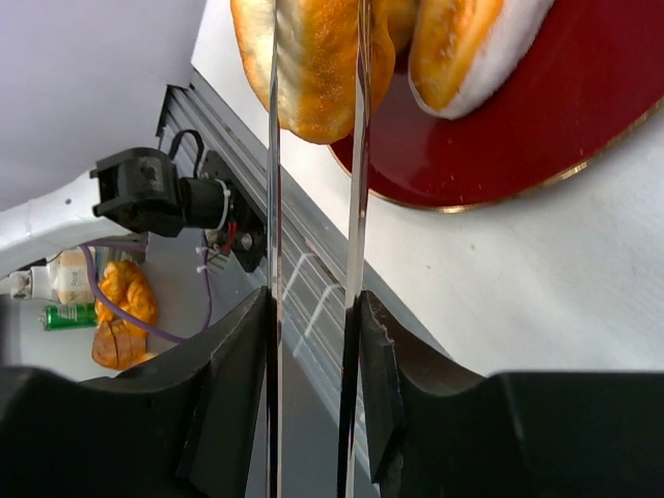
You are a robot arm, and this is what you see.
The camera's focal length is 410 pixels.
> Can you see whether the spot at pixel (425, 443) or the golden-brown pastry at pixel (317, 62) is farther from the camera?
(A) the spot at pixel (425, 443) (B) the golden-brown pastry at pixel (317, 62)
(B)
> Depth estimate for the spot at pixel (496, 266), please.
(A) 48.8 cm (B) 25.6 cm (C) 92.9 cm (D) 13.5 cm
(B)
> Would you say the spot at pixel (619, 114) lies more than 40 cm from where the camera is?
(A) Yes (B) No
(B)
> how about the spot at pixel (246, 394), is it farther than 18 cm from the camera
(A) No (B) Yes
(A)
